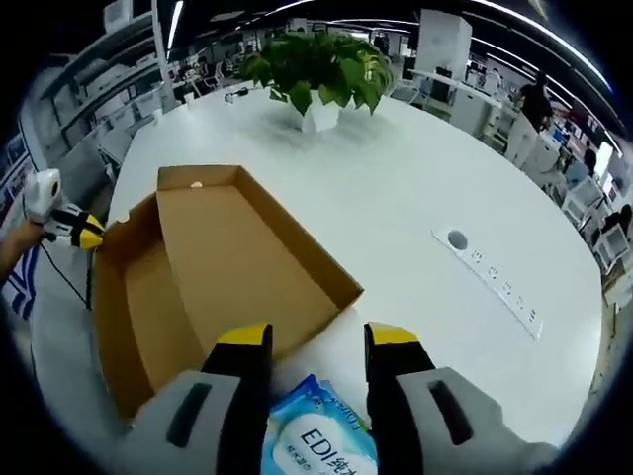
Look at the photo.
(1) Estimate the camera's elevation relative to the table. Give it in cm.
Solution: 24.4 centimeters
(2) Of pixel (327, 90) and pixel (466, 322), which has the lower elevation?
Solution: pixel (466, 322)
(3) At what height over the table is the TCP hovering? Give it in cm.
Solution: 10.9 centimeters
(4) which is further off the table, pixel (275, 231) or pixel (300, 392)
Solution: pixel (300, 392)
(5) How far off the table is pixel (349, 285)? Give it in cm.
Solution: 3.8 centimeters
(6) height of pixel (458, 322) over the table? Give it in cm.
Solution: 0.0 centimeters
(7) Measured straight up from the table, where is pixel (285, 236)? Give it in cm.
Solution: 2.3 centimeters
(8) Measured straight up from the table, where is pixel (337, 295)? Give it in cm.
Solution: 1.9 centimeters
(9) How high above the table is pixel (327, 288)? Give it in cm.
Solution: 1.6 centimeters
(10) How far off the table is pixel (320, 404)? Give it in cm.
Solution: 3.4 centimeters
